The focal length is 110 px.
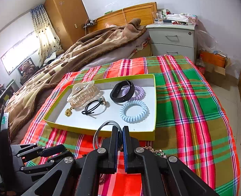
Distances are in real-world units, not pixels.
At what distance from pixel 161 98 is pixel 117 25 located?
1548 mm

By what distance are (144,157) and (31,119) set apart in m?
0.630

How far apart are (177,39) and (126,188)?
0.900 m

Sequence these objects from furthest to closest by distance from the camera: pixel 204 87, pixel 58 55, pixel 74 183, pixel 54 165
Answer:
1. pixel 58 55
2. pixel 204 87
3. pixel 54 165
4. pixel 74 183

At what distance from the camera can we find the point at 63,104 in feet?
1.006

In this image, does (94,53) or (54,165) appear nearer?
(54,165)

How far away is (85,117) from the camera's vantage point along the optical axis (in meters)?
0.241

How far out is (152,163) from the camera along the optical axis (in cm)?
5.9

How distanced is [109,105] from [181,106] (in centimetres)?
16.1

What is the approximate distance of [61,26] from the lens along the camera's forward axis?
5.013ft

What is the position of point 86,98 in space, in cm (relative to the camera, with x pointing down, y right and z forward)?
(-0.1, -9.3, 27.9)

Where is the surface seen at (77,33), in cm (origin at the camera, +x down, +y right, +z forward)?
(-126.2, -82.8, 166.7)

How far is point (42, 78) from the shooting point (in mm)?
789

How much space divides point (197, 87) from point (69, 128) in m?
0.311

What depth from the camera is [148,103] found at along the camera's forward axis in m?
0.221

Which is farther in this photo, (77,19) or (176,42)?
(77,19)

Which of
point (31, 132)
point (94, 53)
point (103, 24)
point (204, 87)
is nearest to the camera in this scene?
point (204, 87)

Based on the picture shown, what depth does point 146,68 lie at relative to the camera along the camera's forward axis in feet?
1.062

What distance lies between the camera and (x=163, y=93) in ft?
0.764

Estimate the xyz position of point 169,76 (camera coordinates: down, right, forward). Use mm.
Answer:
(-62, 135, 271)

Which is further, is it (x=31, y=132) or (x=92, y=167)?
(x=31, y=132)

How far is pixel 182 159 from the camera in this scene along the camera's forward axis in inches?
4.82

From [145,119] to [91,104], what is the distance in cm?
14.4
